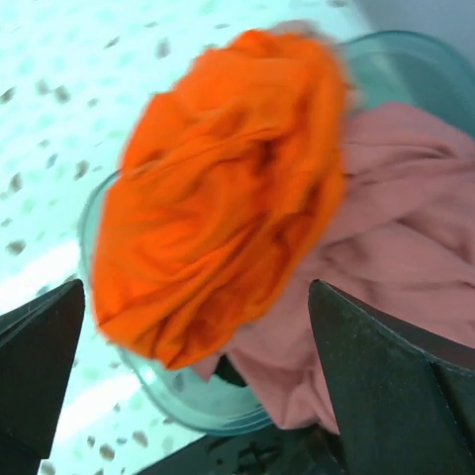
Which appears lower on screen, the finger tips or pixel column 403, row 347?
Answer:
In the photo, pixel column 403, row 347 appears lower than the finger tips.
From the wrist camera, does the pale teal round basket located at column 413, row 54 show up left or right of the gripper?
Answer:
The pale teal round basket located at column 413, row 54? right.
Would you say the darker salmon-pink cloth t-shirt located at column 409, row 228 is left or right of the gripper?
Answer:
For the darker salmon-pink cloth t-shirt located at column 409, row 228, it's right.
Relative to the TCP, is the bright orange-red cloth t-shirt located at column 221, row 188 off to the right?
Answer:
Yes
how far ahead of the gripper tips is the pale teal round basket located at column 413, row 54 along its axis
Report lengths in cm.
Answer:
It's 24.1 centimetres.
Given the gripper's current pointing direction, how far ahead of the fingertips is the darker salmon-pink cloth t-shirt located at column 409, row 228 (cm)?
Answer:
Roughly 8.7 centimetres.
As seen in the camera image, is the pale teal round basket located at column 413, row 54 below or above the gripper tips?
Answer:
In the camera image, the pale teal round basket located at column 413, row 54 is above the gripper tips.
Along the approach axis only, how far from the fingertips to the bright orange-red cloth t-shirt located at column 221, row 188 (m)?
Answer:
About 0.082 metres along the axis.
